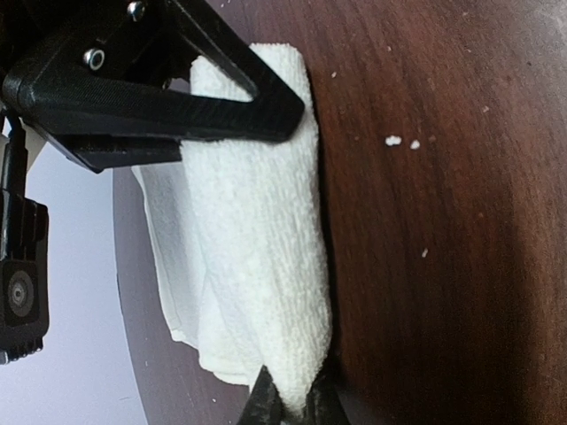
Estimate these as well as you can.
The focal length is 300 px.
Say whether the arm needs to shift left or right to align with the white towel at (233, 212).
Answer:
Left
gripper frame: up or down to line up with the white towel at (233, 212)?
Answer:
Up
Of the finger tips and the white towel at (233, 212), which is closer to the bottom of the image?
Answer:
The finger tips
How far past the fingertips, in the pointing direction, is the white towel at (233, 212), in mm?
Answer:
11 millimetres
